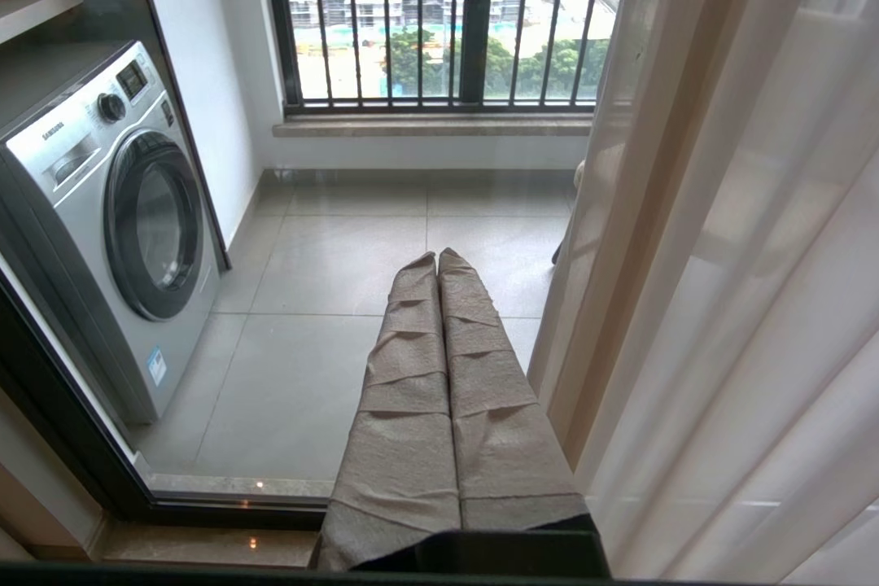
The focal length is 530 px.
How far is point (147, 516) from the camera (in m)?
1.149
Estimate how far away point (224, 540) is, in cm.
113.3
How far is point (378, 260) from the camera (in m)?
1.782
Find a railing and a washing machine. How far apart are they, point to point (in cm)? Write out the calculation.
Railing: at (378, 55), depth ≈ 191.7 cm
Washing machine: at (52, 116), depth ≈ 95.0 cm
Difference in the image plane ≈ 79.4 cm
Depth difference = 191.7 − 95.0 = 96.7 cm
Distance = √(difference in the image plane² + depth difference²) = √(79.4² + 96.7²) = 125.1 cm
